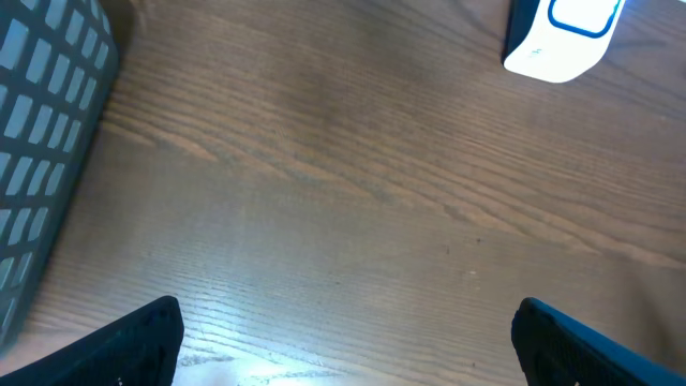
What's the distance to the spot at pixel (129, 26) from the camera position? Report lengths in centimetres. Number only.

33.7

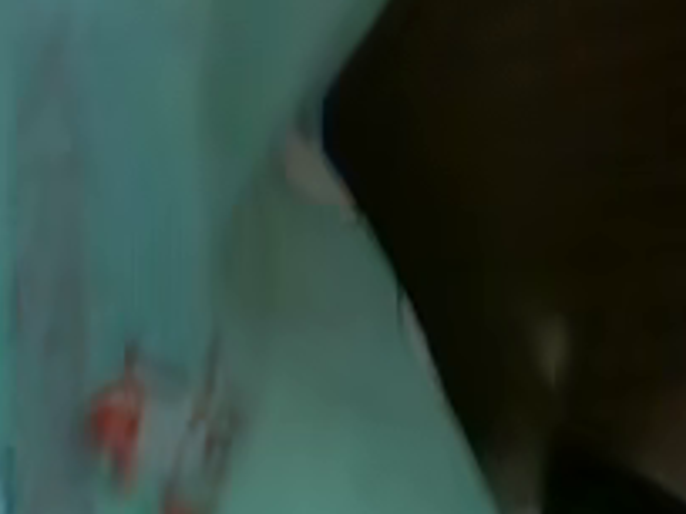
What's the distance to the spot at pixel (102, 401) from the camera position? Report lengths in centimetres. Number only.

7.3

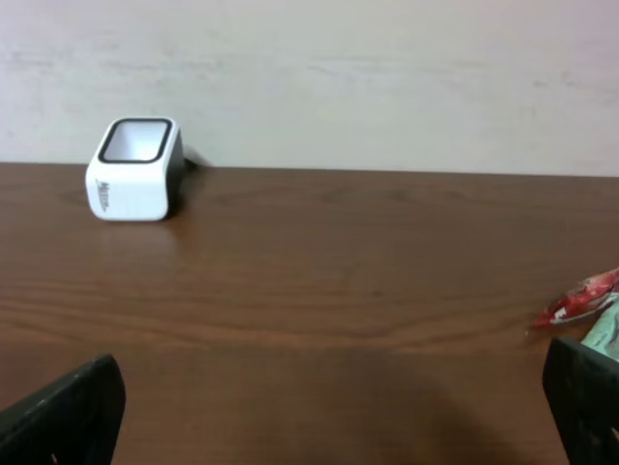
What's the distance to the spot at pixel (442, 61) from the camera position? Report lengths in centimetres. Number only.

52.3

